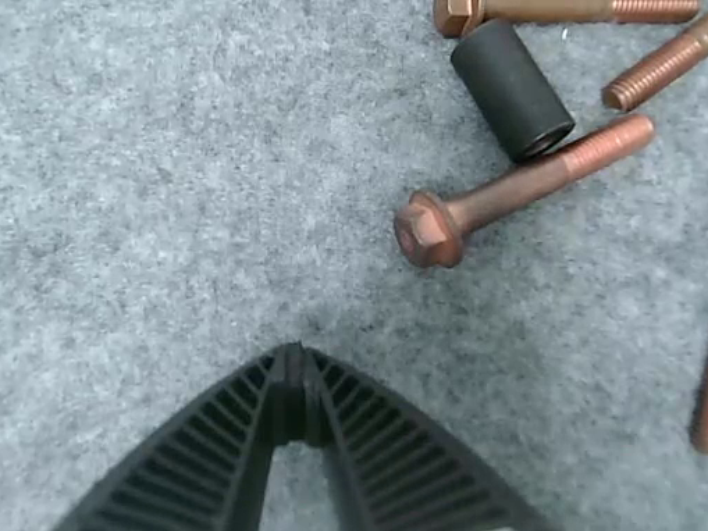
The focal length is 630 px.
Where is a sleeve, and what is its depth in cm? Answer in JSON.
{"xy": [513, 85], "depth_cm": 15.9}
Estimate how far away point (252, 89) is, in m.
0.174
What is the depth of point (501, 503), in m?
0.083
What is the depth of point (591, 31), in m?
0.181
